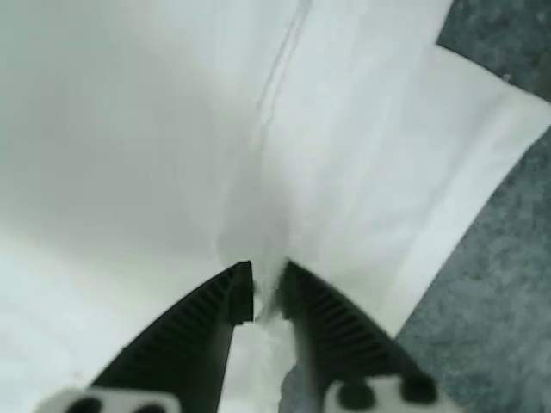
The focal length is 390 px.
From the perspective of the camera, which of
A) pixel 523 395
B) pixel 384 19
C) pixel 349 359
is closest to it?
pixel 349 359

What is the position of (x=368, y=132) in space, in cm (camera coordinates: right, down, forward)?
(3.1, -2.5, 12.9)

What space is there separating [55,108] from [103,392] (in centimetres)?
9.0

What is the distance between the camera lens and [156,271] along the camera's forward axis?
5.90 inches

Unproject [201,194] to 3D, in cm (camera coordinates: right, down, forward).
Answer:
(-2.6, -0.4, 13.7)

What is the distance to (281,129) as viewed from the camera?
128mm

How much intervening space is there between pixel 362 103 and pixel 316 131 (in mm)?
17

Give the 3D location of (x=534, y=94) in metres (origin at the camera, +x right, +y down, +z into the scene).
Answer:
(0.084, -0.036, 0.125)

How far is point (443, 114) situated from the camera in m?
0.127

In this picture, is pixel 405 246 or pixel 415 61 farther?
pixel 405 246

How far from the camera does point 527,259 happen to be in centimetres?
15.3

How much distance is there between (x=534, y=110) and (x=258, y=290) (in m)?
0.112

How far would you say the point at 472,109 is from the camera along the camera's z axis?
0.127m

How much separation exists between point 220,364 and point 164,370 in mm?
22

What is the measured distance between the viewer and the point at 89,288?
0.152 metres

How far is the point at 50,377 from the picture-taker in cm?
17.2

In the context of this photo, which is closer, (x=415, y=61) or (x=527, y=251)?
(x=415, y=61)

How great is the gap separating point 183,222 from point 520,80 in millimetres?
121

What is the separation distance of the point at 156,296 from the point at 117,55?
89mm

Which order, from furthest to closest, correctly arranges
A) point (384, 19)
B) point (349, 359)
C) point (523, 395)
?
point (523, 395), point (384, 19), point (349, 359)

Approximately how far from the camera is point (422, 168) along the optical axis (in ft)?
0.443

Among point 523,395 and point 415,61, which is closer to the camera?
point 415,61

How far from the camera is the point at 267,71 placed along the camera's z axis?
120mm
